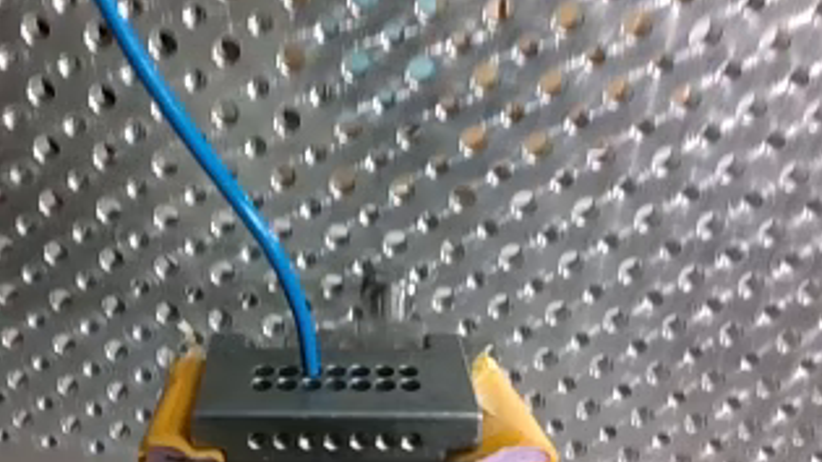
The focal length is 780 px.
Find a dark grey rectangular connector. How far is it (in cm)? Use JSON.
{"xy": [387, 411], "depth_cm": 11.9}
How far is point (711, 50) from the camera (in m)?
0.23
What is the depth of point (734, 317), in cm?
27.4
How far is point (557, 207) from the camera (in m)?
0.26
